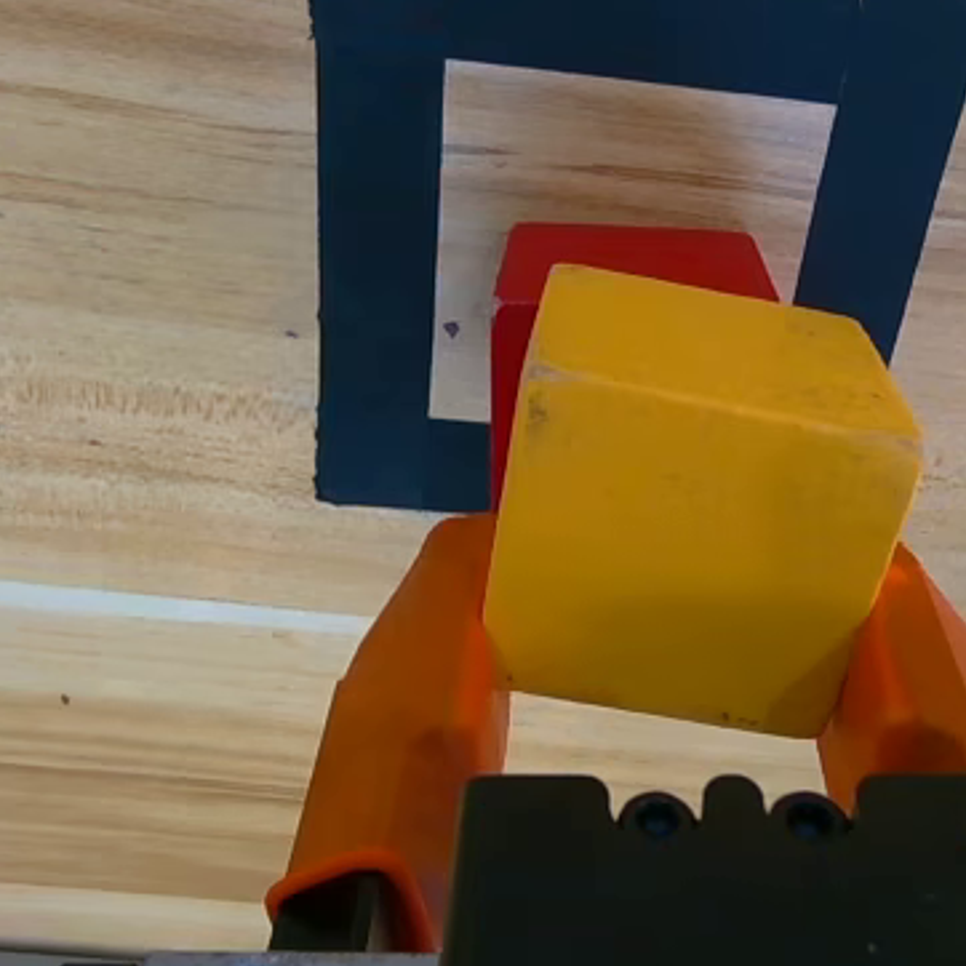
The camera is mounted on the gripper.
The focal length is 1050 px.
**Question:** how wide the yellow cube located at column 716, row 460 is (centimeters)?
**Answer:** 4.2 cm

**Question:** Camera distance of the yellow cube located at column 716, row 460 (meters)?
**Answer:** 0.108 m

